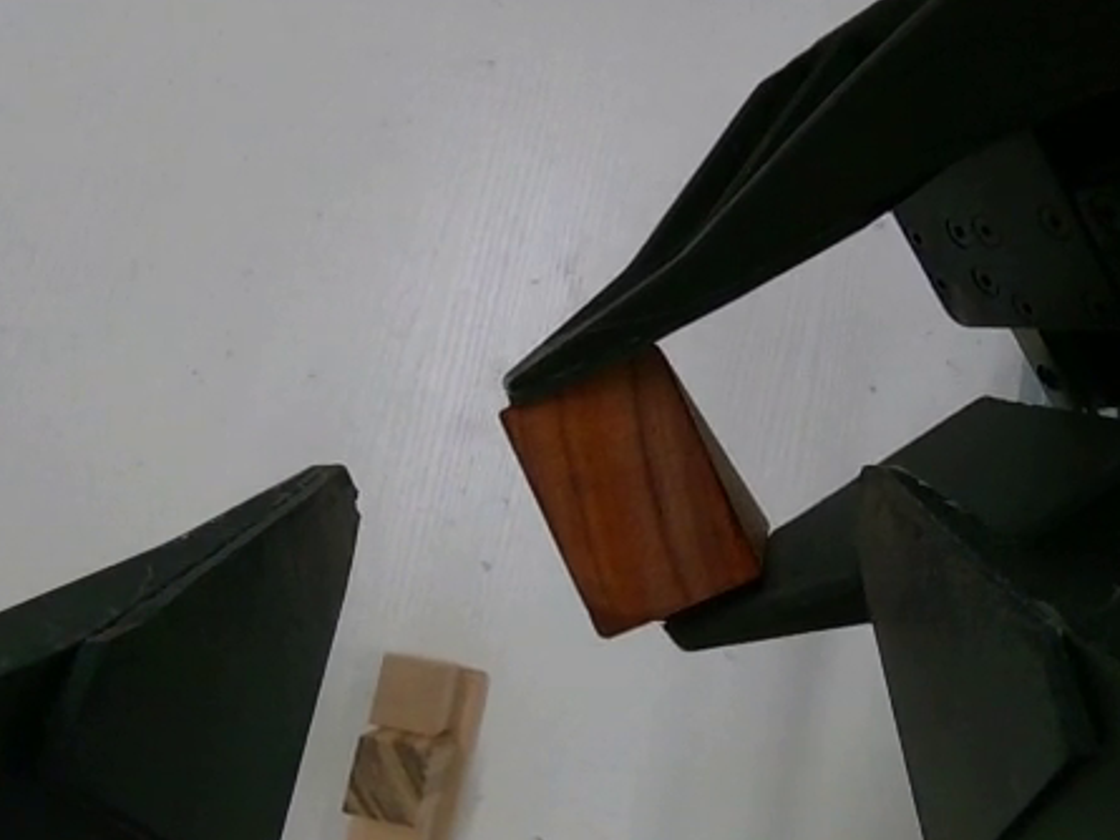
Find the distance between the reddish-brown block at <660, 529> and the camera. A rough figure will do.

0.16 meters.

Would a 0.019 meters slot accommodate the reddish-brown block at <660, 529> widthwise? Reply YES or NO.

NO.

